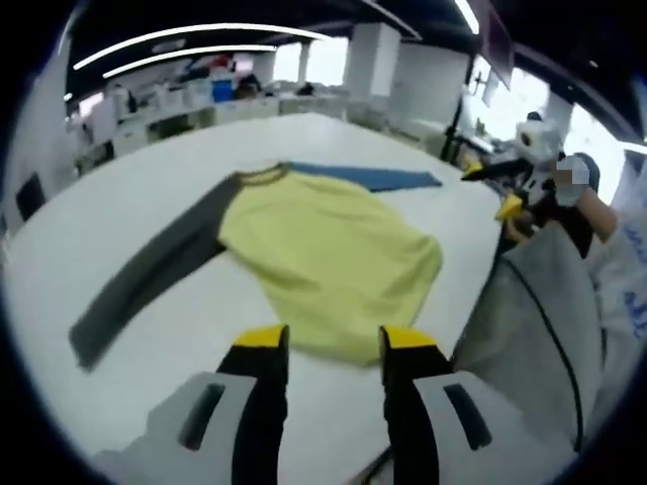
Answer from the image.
Question: Is it the case that the yellow raglan shirt seen at <329, 263> lies farther from the camera than the white tabletop seen at <152, 182>? Return a boolean.
Answer: false

Question: Estimate depth: point <413, 323>. (in cm)
Answer: 23.3 centimetres

Question: How far is point <222, 215> from me, looking through this camera? (in cm)
Answer: 33.1 centimetres

Question: What's the 3D distance the yellow raglan shirt seen at <329, 263> to the white tabletop seen at <152, 182>? (in cm)
Answer: 50.8 centimetres

